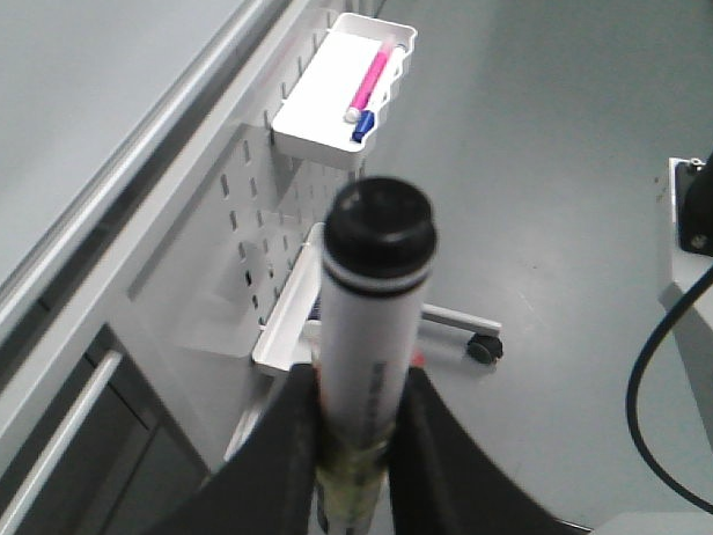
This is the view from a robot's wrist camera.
Find a marker. Give the pixel, then the depth in m. (Use "null" if it's out of view.)
Answer:
370,316, 0.08 meters
Which of pixel 131,293 and pixel 470,170 is at the front, depth-wise?
Answer:
pixel 131,293
How far back from the lens is the white tray seen at 342,88? Use m. No need to be exact. Just the number. (Use "null" if it's out of view.)
Answer:
0.56
